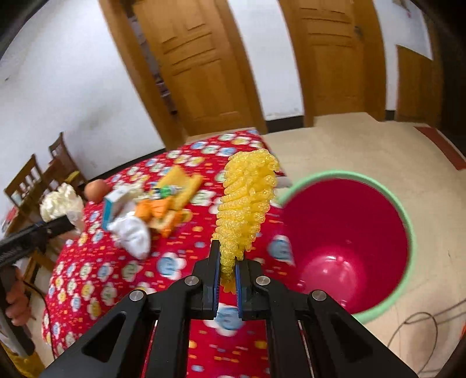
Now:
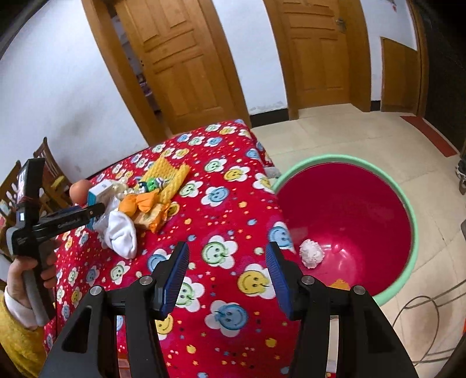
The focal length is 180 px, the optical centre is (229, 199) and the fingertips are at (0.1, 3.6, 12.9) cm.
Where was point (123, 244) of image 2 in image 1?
[136, 245]
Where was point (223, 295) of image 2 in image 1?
[224, 298]
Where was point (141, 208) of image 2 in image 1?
[155, 214]
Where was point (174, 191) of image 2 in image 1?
[186, 199]
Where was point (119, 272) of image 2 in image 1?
[130, 270]
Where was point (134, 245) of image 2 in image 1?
[147, 247]
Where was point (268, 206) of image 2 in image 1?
[272, 220]
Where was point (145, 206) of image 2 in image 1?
[159, 212]
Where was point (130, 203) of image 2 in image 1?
[145, 208]
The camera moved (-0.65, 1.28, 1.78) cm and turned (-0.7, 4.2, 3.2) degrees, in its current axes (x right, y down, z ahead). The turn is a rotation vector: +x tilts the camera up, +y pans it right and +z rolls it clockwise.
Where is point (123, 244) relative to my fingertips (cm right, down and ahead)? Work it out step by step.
Same point in image 1: (136, 245)
Lens distortion: too large to triangulate
Depth: about 19.4 cm
Right of the camera: about -13.4 cm
Down from the camera: about 5.7 cm
From the fingertips = (right, down, depth) - fingertips = (-13.4, 5.7, 19.4) - (0.1, 3.6, 12.9) = (-13.5, 2.1, 6.5) cm
If I closed now, would that point be between the fingertips? no
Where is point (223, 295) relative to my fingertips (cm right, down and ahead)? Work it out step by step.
Same point in image 1: (224, 298)
Lens distortion: too large to triangulate
Depth: about 15.2 cm
Right of the camera: about -0.5 cm
Down from the camera: about 9.1 cm
From the fingertips = (right, down, depth) - fingertips = (-0.5, 9.1, 15.2) - (0.1, 3.6, 12.9) = (-0.6, 5.5, 2.3) cm
If I closed now, would that point be between the fingertips? no
